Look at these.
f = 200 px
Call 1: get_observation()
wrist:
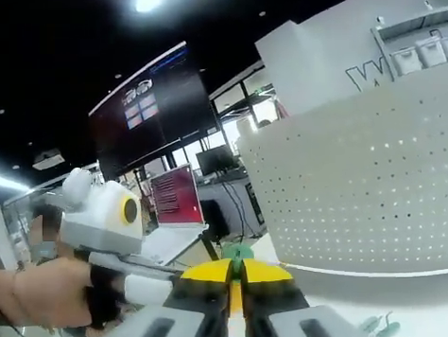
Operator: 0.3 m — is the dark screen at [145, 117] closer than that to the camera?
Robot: No
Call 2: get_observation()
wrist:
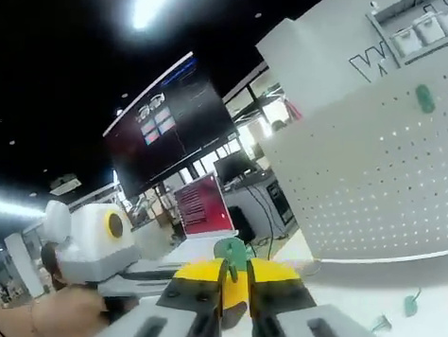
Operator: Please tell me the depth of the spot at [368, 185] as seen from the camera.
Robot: 0.30 m
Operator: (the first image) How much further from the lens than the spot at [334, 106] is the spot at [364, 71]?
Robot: 1.62 m
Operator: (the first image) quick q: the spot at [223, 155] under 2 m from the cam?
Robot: No
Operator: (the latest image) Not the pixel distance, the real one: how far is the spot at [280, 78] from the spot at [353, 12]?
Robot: 1.55 m
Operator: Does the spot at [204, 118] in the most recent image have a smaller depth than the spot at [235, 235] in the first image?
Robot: Yes
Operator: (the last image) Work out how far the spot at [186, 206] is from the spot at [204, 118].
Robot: 0.43 m
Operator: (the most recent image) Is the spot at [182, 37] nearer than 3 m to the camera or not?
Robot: Yes
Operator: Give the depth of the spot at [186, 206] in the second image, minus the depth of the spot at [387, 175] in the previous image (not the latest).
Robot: 0.66 m
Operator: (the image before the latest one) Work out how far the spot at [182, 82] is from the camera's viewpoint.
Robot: 0.62 m
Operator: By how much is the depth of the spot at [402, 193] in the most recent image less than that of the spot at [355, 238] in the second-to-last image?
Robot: 0.07 m
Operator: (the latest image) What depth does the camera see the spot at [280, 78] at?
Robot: 2.72 m
